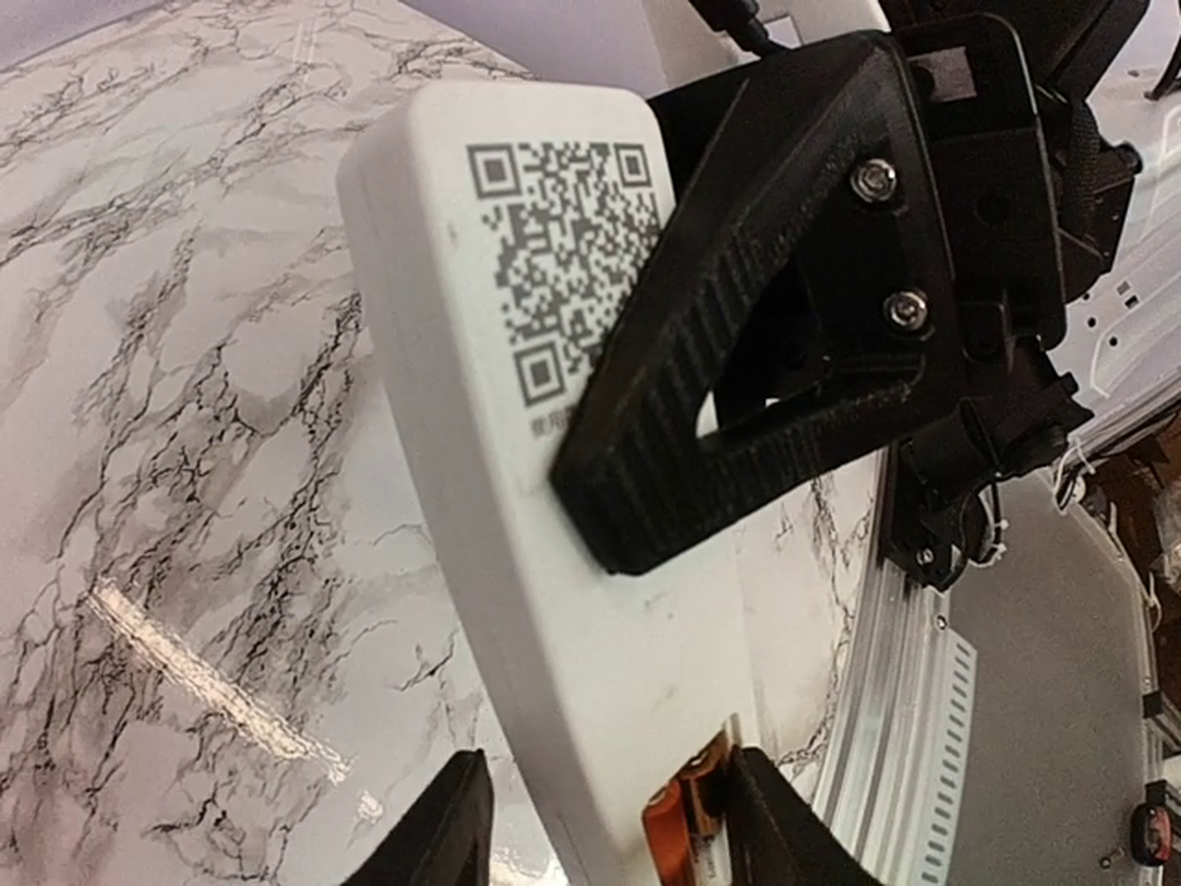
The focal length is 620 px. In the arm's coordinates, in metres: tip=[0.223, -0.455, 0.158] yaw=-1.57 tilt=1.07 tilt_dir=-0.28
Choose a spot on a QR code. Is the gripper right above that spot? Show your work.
QR code: at (556, 261)
Where the gripper would land: (608, 779)
Error right in the image: about -0.034 m
Error up in the image: about 0.041 m
Image right, in the arm's axes = (cos(yaw), sin(yaw)) = (cos(-1.57), sin(-1.57)) = (0.001, -1.000)
Image up, in the arm's axes = (-sin(yaw), cos(yaw)) = (1.000, 0.001)
Move = error right * image right + error up * image up = -0.034 * (0.001, -1.000) + 0.041 * (1.000, 0.001) = (0.041, 0.034) m
Target = tip + move = (0.223, -0.455) + (0.041, 0.034) = (0.264, -0.421) m
Length of the move = sqrt(0.041^2 + 0.034^2) = 0.053 m
Lined up (within 0.02 m)? 0.053 >= 0.02, so no
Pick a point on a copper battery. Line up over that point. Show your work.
Copper battery: at (667, 835)
Where the gripper would land: (608, 779)
Error right in the image: about 0.004 m
Error up in the image: about -0.009 m
Image right, in the arm's axes = (cos(yaw), sin(yaw)) = (cos(-1.57), sin(-1.57)) = (0.001, -1.000)
Image up, in the arm's axes = (-sin(yaw), cos(yaw)) = (1.000, 0.001)
Move = error right * image right + error up * image up = 0.004 * (0.001, -1.000) + (-0.009) * (1.000, 0.001) = (-0.009, -0.004) m
Target = tip + move = (0.223, -0.455) + (-0.009, -0.004) = (0.214, -0.459) m
Length of the move = sqrt((-0.009)^2 + (-0.004)^2) = 0.010 m
Lined up to begin with (within 0.02 m)? 0.010 < 0.02, so yes
